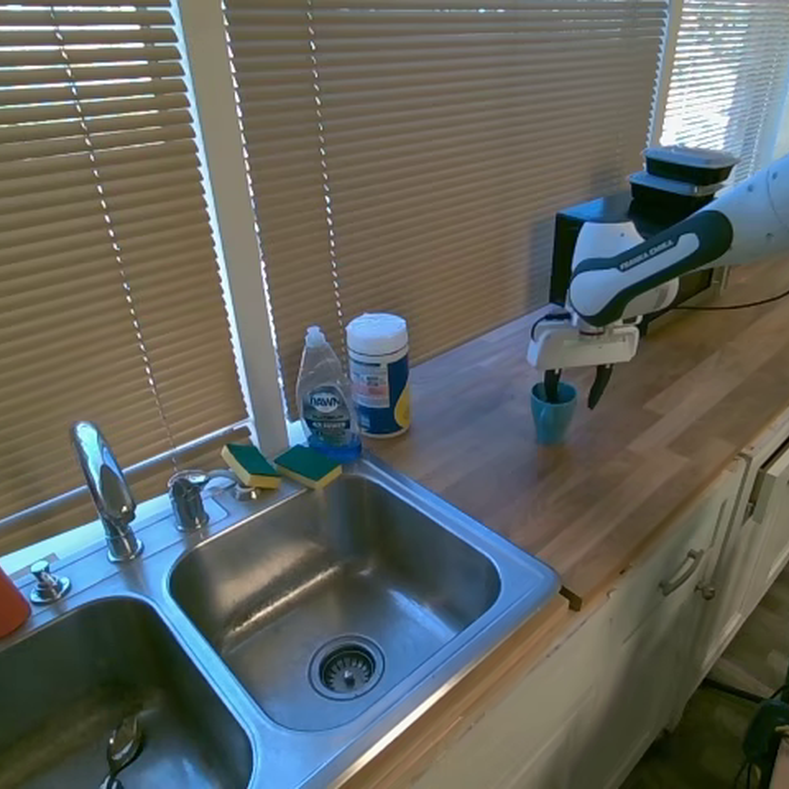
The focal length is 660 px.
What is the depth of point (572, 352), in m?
1.116
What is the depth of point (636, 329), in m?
1.125
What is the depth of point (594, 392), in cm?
119.6
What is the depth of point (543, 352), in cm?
109.7
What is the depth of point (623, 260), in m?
0.884
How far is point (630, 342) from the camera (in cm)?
114.3
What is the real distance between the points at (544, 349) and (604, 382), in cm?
15.6
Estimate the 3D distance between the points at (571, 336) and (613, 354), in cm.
10.0
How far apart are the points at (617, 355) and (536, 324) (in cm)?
17.1
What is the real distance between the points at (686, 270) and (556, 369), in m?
0.338
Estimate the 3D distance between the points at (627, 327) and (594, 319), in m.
0.198
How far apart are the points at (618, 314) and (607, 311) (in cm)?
2.2
